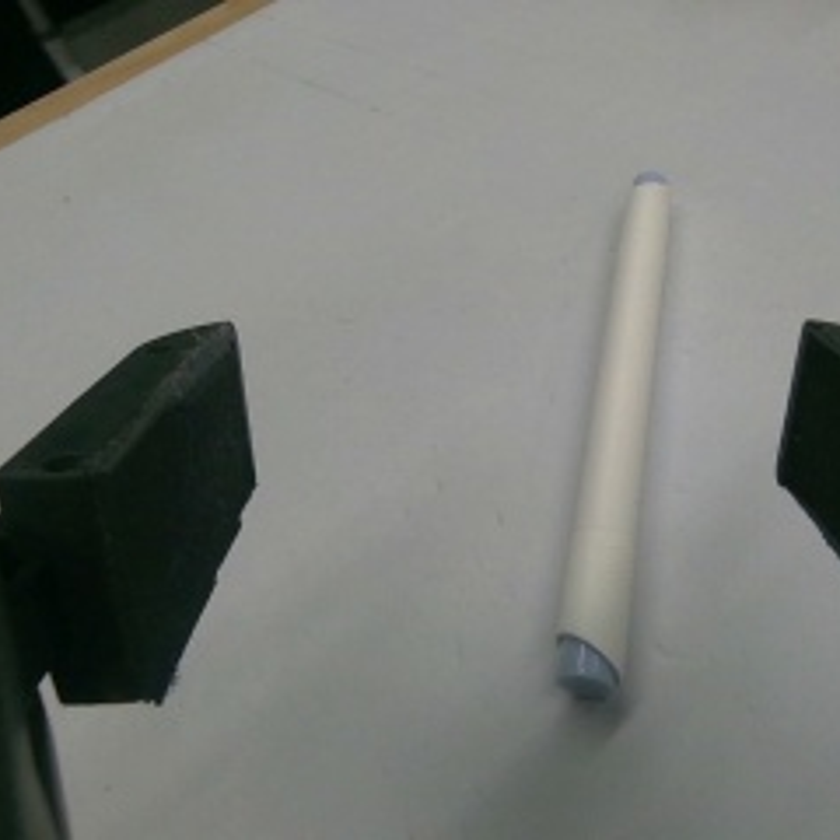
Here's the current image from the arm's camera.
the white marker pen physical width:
1.2 cm
